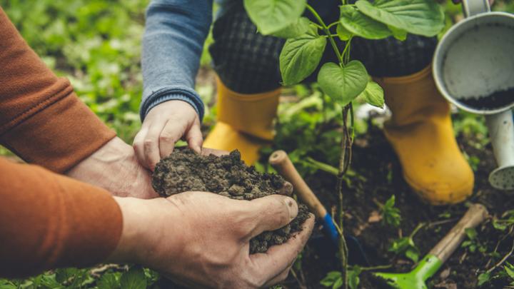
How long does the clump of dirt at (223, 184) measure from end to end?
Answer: I'd say 7.0 inches.
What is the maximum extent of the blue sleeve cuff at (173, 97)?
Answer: Around 3.0 inches, longest side.
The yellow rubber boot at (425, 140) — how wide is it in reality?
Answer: 3.6 inches, roughly.
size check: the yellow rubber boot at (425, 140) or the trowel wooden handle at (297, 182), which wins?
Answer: The yellow rubber boot.
